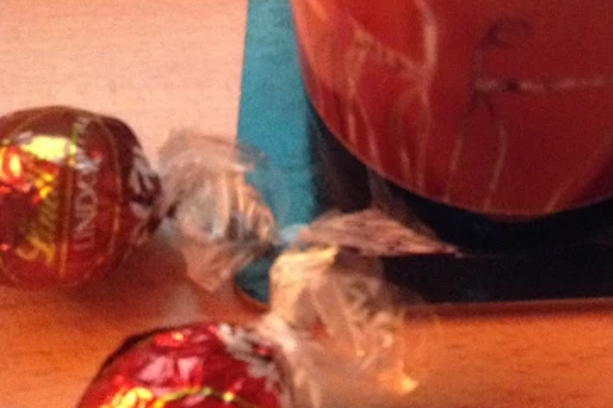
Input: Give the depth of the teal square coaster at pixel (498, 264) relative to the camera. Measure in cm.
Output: 26.2 cm
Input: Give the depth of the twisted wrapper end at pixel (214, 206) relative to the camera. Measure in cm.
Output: 25.9 cm
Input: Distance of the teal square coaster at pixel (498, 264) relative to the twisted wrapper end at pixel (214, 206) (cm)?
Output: 4.4 cm
